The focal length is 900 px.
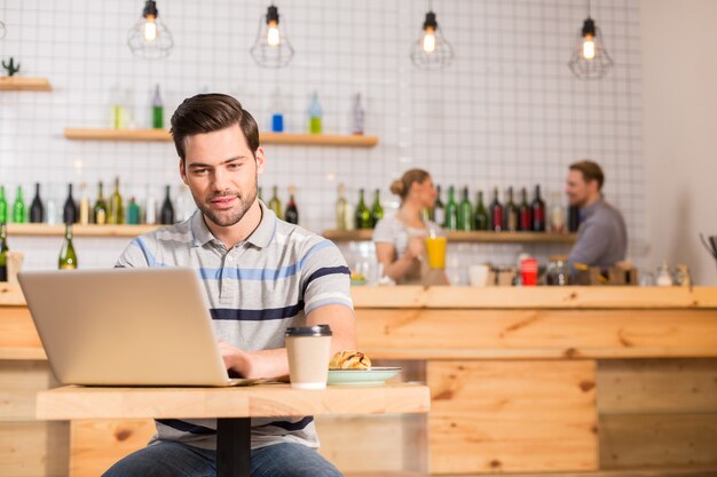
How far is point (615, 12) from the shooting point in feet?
18.7

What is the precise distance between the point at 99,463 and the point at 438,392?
3.73 feet

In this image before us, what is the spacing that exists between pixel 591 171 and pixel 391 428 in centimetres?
248

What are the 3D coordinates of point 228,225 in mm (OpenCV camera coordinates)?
(-254, -25, 1750)

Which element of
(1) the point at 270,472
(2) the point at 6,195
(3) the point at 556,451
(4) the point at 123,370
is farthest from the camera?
(2) the point at 6,195

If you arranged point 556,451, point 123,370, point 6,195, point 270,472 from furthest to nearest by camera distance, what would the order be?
point 6,195 → point 556,451 → point 270,472 → point 123,370

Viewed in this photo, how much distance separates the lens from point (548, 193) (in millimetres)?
5531

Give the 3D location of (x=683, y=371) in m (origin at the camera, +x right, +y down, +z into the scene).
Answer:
(1.21, 0.50, 3.34)

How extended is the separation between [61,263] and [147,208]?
0.77 meters

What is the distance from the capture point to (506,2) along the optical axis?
5.62 metres

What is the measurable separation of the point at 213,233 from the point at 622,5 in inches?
182

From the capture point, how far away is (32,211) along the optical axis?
4.98 metres

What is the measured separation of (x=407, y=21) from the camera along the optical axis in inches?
217

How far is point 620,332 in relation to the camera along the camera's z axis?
3221 millimetres

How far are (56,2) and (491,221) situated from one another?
2858mm

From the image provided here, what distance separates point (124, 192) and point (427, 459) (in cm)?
279

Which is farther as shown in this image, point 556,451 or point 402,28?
point 402,28

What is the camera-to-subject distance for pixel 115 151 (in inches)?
203

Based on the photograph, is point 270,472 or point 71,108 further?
point 71,108

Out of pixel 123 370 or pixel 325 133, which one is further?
pixel 325 133

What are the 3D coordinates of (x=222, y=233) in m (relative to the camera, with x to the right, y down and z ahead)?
(-0.27, -0.01, 1.81)

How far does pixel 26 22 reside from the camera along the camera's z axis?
514 centimetres

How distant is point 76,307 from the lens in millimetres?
1171
